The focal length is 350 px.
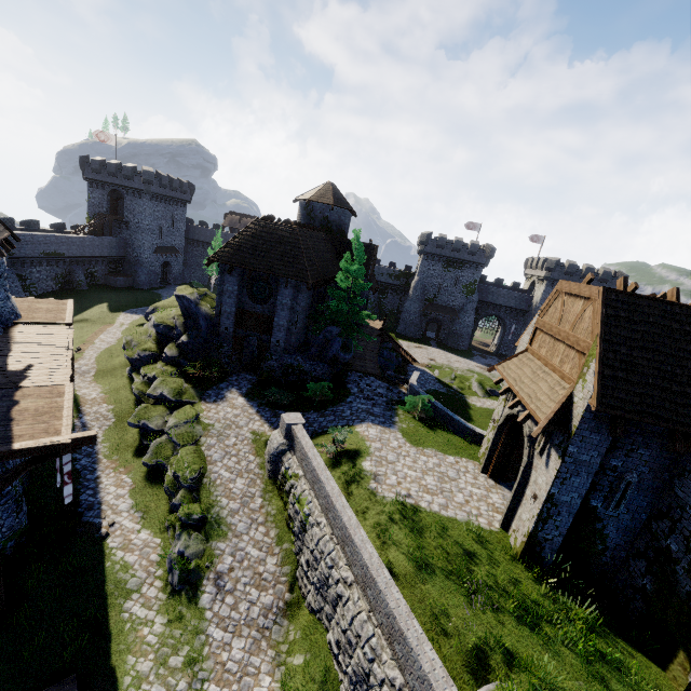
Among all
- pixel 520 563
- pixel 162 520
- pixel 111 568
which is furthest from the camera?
pixel 162 520

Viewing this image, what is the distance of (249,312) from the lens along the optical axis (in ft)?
78.4

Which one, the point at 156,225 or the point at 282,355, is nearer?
the point at 282,355

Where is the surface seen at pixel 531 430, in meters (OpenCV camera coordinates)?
(6.78, 3.09, 12.59)

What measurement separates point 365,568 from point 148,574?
28.2ft

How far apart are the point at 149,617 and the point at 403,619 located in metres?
8.86

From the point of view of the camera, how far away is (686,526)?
932 cm

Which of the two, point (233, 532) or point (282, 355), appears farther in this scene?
point (282, 355)

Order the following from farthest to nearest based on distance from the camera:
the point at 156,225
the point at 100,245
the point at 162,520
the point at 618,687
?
the point at 156,225 → the point at 100,245 → the point at 162,520 → the point at 618,687

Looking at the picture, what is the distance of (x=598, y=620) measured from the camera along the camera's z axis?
9992mm

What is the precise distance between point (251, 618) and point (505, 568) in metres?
8.86

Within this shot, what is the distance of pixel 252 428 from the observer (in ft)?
64.4

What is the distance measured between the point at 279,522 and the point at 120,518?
22.3ft

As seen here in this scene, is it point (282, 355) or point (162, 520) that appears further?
point (282, 355)

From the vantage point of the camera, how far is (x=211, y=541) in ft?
45.6

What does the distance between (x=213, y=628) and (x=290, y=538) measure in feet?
12.4

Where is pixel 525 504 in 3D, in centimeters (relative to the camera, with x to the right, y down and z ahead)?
(616, 546, 1184)

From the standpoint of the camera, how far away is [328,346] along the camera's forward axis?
2375 centimetres

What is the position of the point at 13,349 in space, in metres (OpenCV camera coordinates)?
(-14.61, 0.17, 15.20)

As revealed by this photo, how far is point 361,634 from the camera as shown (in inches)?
382

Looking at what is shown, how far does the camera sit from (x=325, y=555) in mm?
11883

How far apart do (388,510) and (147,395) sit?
15740mm

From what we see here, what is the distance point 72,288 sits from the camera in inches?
1791
